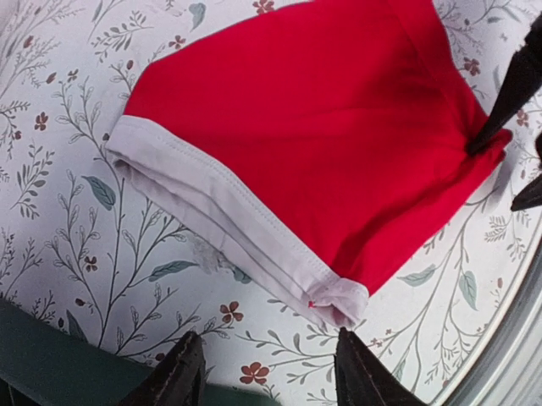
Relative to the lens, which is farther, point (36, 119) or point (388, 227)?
point (36, 119)

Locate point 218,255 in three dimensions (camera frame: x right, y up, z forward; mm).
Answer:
(-30, -34, 170)

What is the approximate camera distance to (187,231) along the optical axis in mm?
171

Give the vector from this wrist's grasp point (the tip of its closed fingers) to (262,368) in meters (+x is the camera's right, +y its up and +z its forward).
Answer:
(-0.005, -0.057, 0.071)

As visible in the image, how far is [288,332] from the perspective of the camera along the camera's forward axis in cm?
16.6

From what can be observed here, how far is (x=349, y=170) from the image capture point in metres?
0.163

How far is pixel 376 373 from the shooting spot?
0.063 m

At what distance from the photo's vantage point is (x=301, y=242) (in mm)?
165

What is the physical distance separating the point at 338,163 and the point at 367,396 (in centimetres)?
12.7

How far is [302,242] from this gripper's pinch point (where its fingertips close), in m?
0.077

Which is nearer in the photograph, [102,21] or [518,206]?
[518,206]

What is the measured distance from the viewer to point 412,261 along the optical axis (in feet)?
0.546

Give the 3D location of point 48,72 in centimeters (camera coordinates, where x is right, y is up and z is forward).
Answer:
(-18.9, 10.9, 18.1)

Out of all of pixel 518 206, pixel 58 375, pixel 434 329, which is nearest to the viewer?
pixel 58 375

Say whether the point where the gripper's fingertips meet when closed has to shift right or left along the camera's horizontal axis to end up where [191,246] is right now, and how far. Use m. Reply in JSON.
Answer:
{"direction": "left", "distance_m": 0.047}

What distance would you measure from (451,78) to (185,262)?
0.731 feet

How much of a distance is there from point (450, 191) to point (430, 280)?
60mm

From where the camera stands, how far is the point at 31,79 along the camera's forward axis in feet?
0.596

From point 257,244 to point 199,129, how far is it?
7.8 centimetres

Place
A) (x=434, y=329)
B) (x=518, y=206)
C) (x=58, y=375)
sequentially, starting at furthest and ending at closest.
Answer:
(x=434, y=329) > (x=518, y=206) > (x=58, y=375)

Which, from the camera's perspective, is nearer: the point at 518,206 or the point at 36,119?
the point at 518,206

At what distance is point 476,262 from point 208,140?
0.199 metres

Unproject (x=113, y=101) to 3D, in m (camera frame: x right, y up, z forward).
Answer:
(-0.111, 0.070, 0.177)

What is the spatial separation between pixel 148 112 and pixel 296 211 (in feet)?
0.370

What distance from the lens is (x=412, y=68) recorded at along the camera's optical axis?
0.555ft

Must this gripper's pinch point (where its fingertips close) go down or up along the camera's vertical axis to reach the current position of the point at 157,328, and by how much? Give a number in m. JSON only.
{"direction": "down", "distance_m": 0.033}

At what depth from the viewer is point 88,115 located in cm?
17.7
